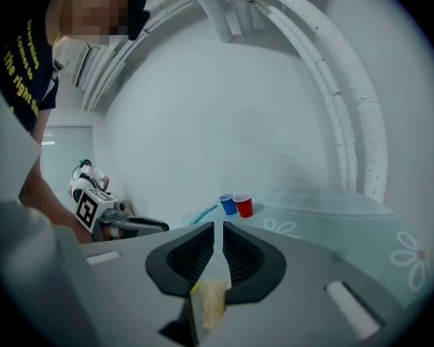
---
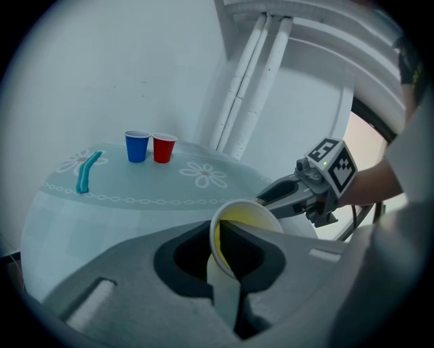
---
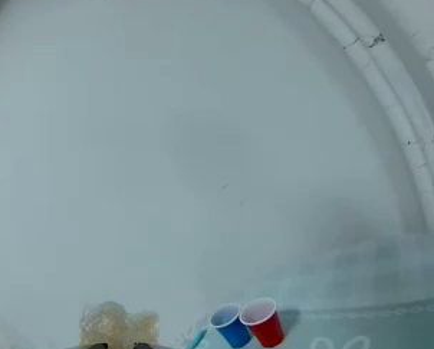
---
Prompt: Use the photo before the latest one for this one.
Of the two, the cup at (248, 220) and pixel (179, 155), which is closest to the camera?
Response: the cup at (248, 220)

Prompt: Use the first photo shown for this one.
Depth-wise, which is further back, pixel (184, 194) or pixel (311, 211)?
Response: pixel (184, 194)

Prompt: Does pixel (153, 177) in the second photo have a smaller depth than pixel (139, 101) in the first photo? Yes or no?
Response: yes

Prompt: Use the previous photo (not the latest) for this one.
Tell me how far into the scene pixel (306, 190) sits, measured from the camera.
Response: around 0.139 meters

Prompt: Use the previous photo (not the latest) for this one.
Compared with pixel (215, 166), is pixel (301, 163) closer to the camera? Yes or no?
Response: yes

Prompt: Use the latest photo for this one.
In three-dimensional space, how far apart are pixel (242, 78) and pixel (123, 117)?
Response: around 0.452 meters

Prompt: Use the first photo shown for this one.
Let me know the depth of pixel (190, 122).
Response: around 0.863 meters

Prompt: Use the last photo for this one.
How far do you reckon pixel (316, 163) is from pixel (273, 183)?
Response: around 0.159 meters

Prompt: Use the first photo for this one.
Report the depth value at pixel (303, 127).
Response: around 0.568 meters

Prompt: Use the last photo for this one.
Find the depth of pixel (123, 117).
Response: around 0.814 meters

